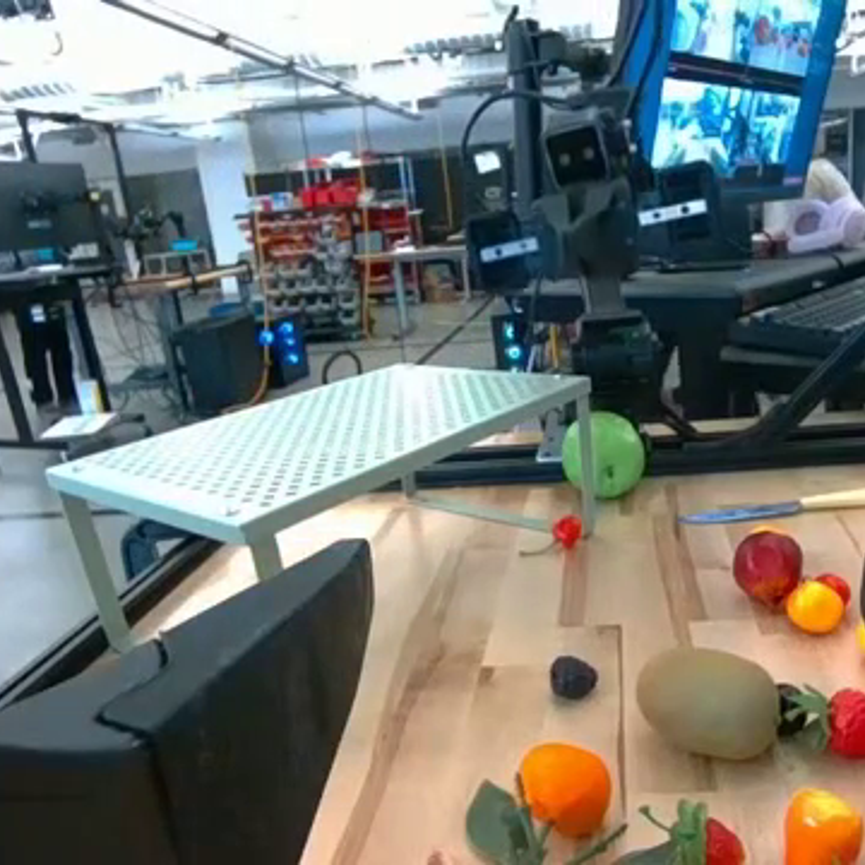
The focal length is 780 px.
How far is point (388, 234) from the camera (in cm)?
456.2
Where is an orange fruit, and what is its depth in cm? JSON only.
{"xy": [568, 782], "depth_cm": 34.4}
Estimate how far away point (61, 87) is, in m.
4.35
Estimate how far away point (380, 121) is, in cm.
452.7
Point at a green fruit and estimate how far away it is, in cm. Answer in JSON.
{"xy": [616, 436], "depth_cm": 69.3}
